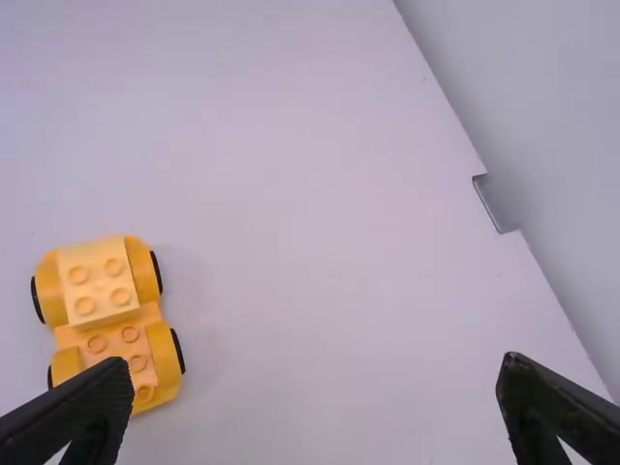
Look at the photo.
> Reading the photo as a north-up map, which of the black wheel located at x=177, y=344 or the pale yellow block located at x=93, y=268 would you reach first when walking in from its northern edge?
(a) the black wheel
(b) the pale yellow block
b
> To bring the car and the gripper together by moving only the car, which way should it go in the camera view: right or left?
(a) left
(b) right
b
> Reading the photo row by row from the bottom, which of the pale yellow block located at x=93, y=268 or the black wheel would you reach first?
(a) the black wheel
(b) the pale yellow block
a
